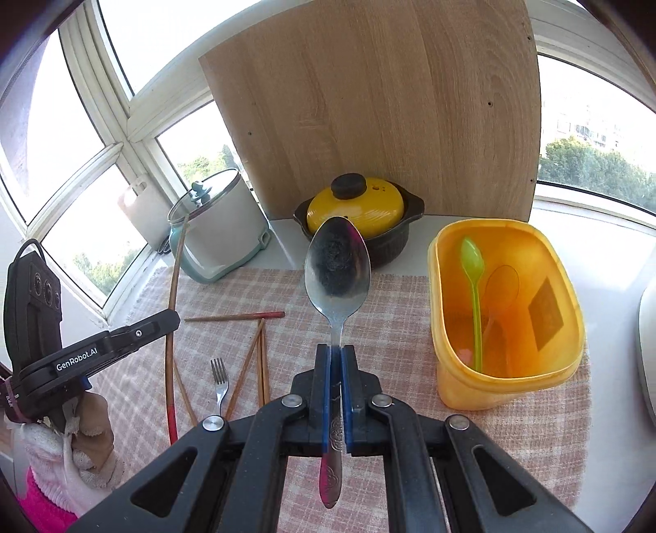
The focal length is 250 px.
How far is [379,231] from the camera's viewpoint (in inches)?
12.44

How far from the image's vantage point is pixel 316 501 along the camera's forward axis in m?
0.195

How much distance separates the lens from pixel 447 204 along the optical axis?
1.287ft

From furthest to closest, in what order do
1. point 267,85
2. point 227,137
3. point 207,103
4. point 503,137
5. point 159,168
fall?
point 159,168 > point 227,137 > point 207,103 > point 267,85 > point 503,137

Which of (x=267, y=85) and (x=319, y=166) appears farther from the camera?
(x=319, y=166)

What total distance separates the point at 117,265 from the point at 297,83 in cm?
73.0

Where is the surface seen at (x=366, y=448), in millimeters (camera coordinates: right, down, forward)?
(11, 50, 65)

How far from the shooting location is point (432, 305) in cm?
16.1

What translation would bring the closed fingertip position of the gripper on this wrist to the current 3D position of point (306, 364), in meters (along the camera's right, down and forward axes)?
(-0.030, 0.063, 0.179)

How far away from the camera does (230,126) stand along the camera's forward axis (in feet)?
1.280

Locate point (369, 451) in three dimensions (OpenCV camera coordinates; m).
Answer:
(0.012, 0.051, 0.065)

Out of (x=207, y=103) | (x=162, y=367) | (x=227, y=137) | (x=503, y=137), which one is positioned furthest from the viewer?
(x=227, y=137)

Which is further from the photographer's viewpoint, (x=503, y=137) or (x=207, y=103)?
(x=207, y=103)

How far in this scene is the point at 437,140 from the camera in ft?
1.028

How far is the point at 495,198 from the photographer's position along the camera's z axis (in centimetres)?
34.4

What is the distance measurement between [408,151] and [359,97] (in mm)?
115

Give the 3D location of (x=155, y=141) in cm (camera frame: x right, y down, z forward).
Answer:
(-53.6, -44.2, 54.0)

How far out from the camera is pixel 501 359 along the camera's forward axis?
233mm

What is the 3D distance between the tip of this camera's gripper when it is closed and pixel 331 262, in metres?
0.050

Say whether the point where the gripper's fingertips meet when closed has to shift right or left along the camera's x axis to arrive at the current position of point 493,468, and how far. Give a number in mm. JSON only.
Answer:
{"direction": "right", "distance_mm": 45}

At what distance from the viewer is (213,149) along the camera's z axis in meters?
0.563

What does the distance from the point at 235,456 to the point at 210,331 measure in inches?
14.65

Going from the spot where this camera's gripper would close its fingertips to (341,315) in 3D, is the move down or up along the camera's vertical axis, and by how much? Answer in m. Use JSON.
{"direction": "up", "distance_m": 0.021}

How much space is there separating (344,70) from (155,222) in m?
0.705

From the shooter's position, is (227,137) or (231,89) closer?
(231,89)

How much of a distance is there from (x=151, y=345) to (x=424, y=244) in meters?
0.551

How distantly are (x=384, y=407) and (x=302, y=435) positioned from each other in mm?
28
